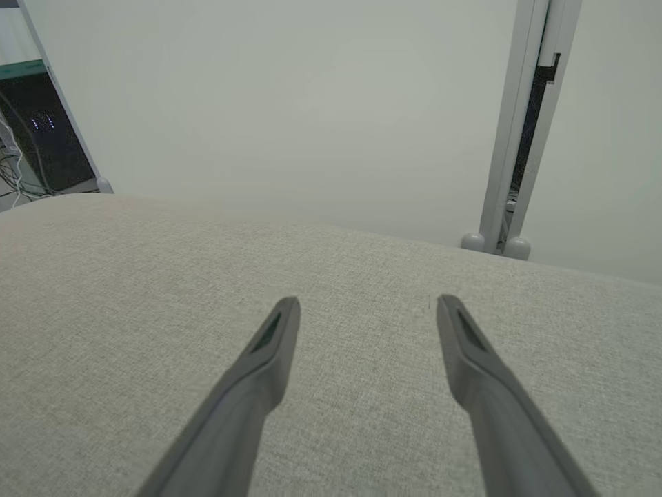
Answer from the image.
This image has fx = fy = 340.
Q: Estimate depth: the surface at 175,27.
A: 25.5 in
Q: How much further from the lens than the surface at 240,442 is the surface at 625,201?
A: 15.1 in
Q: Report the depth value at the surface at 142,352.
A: 8.3 in
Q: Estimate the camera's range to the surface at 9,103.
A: 57.6 in
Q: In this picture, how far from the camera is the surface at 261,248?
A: 12.7 in
